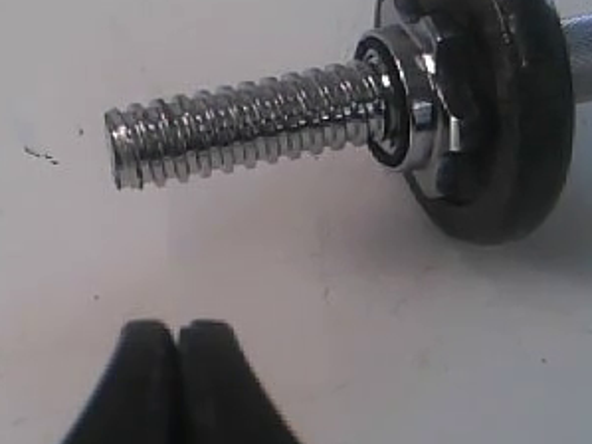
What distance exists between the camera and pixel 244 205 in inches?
9.08

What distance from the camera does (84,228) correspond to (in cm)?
22.4

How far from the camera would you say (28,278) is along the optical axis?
0.21 m

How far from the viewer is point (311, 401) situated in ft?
0.67

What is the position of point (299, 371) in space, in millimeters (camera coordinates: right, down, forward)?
(0, 30, 206)

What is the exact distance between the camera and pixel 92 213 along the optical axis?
0.746ft

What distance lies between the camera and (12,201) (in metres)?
0.23

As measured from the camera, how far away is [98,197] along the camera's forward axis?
0.23 metres

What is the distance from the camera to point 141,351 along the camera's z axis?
0.11m

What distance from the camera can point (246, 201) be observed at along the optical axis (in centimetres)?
23.1

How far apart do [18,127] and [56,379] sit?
0.07 metres

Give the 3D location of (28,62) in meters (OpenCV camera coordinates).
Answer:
(-0.073, -0.044, 0.260)

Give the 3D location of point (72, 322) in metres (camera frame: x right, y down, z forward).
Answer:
(-0.048, 0.022, 0.210)
